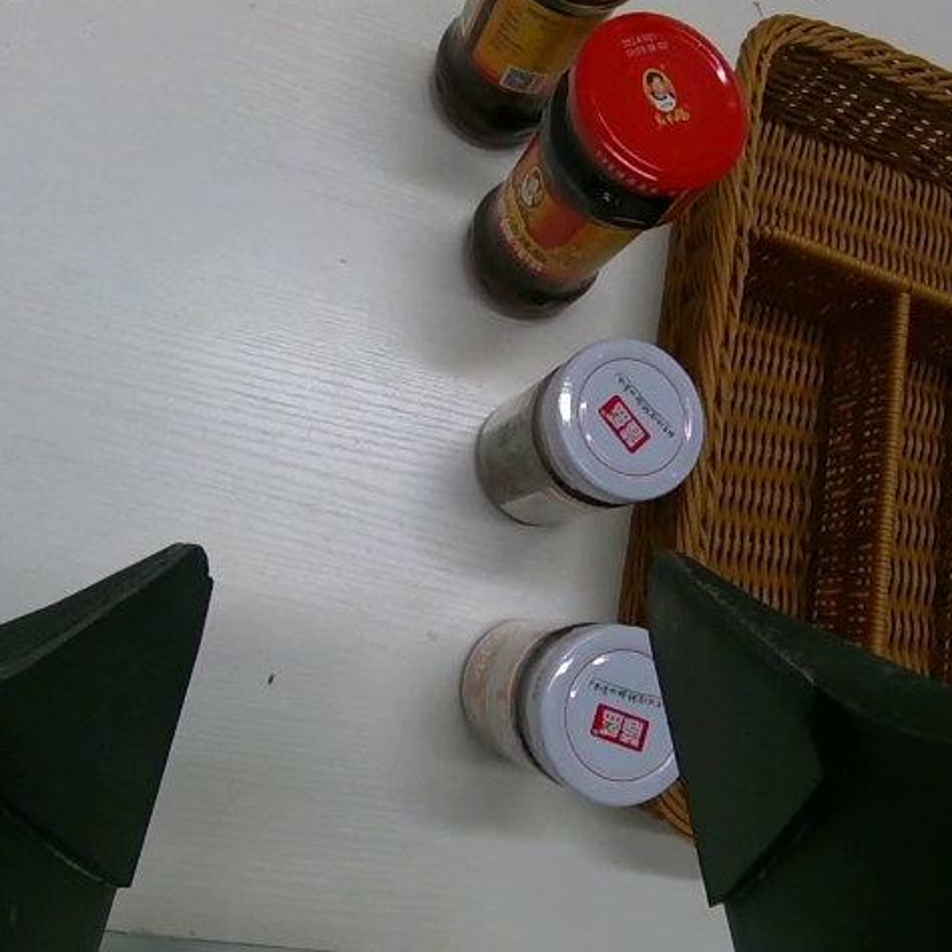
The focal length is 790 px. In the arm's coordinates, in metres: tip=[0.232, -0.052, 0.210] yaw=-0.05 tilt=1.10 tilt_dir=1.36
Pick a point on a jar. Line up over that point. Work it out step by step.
Jar: at (647, 117)
Going straight down, the gripper lands at: (295, 602)
Gap right in the image ≈ 0.092 m
Gap up in the image ≈ 0.156 m
Image right, in the arm's axes = (cos(yaw), sin(yaw)) = (cos(-0.05), sin(-0.05)) = (0.999, -0.050)
Image up, in the arm's axes = (-sin(yaw), cos(yaw)) = (0.050, 0.999)
Move = gap right × image right + gap up × image up = 0.092 × (0.999, -0.050) + 0.156 × (0.050, 0.999) = (0.100, 0.151) m
Target = tip + move = (0.232, -0.052) + (0.100, 0.151) = (0.332, 0.099) m
Length of the move = √(0.100² + 0.151²) = 0.181 m
Lined up to begin with (within 0.02 m)? 0.181 ≥ 0.02, so no
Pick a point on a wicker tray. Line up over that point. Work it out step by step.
Wicker tray: at (928, 495)
Going straight down, the gripper lands at: (295, 602)
Gap right in the image ≈ 0.338 m
Gap up in the image ≈ 0.062 m
Image right, in the arm's axes = (cos(yaw), sin(yaw)) = (cos(-0.05), sin(-0.05)) = (0.999, -0.050)
Image up, in the arm's axes = (-sin(yaw), cos(yaw)) = (0.050, 0.999)
Move = gap right × image right + gap up × image up = 0.338 × (0.999, -0.050) + 0.062 × (0.050, 0.999) = (0.341, 0.045) m
Target = tip + move = (0.232, -0.052) + (0.341, 0.045) = (0.573, -0.007) m
Length of the move = √(0.341² + 0.045²) = 0.344 m
Lined up to begin with (within 0.02 m)? 0.344 ≥ 0.02, so no
